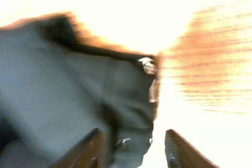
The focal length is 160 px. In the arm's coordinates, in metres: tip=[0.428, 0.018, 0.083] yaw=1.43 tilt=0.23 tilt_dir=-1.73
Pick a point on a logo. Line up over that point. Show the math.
Logo: at (148, 65)
Where the gripper would land: (151, 79)
Offset right in the image ≈ -0.005 m
Offset up in the image ≈ 0.012 m
Image right, in the arm's axes = (cos(yaw), sin(yaw)) = (cos(1.43), sin(1.43)) = (0.140, 0.990)
Image up, in the arm's axes = (-sin(yaw), cos(yaw)) = (-0.990, 0.140)
Move = offset right * image right + offset up * image up = -0.005 * (0.140, 0.990) + 0.012 * (-0.990, 0.140) = (-0.013, -0.003) m
Goal = tip + move = (0.428, 0.018) + (-0.013, -0.003) = (0.415, 0.015) m
Length of the move = sqrt((-0.013)^2 + (-0.003)^2) = 0.013 m
Already lined up (within 0.02 m)? 0.013 < 0.02, so yes
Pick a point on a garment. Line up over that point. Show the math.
Garment: at (60, 89)
Where the gripper would land: (151, 79)
Offset right in the image ≈ -0.089 m
Offset up in the image ≈ -0.008 m
Image right, in the arm's axes = (cos(yaw), sin(yaw)) = (cos(1.43), sin(1.43)) = (0.140, 0.990)
Image up, in the arm's axes = (-sin(yaw), cos(yaw)) = (-0.990, 0.140)
Move = offset right * image right + offset up * image up = -0.089 * (0.140, 0.990) + (-0.008) * (-0.990, 0.140) = (-0.005, -0.089) m
Goal = tip + move = (0.428, 0.018) + (-0.005, -0.089) = (0.423, -0.071) m
Length of the move = sqrt((-0.005)^2 + (-0.089)^2) = 0.089 m
Already lined up (within 0.02 m)? 0.089 >= 0.02, so no
